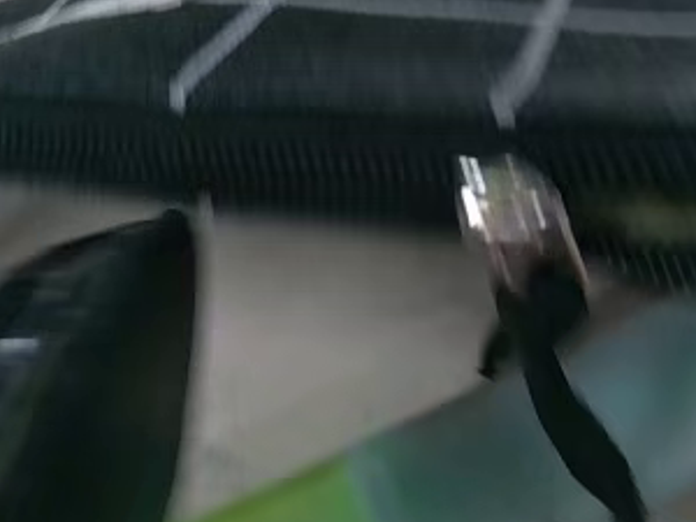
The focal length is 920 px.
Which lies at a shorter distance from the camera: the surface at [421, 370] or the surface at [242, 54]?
The surface at [242, 54].
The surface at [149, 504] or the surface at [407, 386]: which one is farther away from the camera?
The surface at [407, 386].
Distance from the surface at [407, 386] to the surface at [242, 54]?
0.071 metres.
